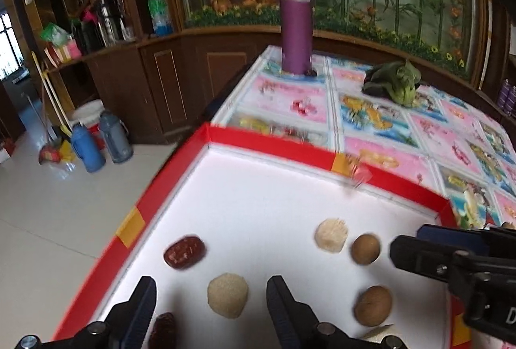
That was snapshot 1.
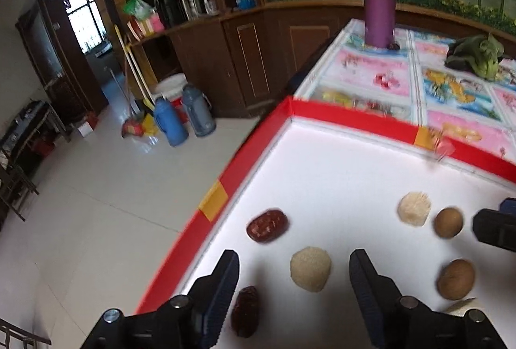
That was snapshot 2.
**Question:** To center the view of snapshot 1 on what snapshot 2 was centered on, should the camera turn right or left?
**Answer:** left

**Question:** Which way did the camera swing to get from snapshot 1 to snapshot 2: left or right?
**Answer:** left

